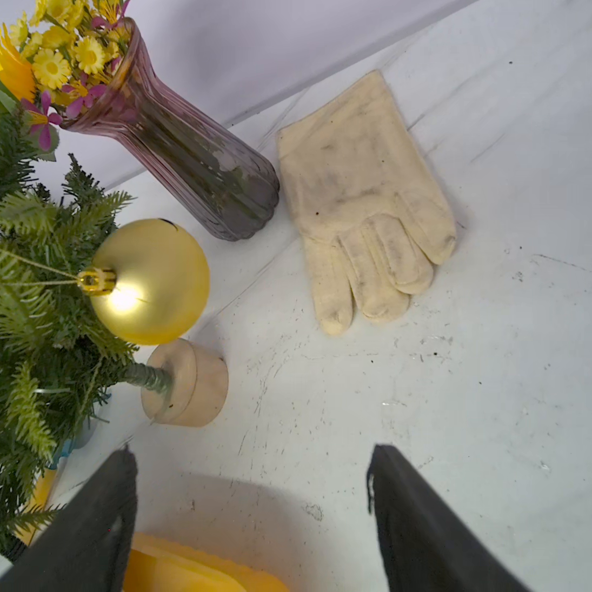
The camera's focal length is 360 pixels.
Question: Is the gripper currently to the right of the soiled cream glove at (368, 207), so that it must move left?
Answer: No.

Question: Looking down the gripper's axis, how far ahead of the tips is the soiled cream glove at (368, 207)? In metres, please.
Answer: 0.262 m.

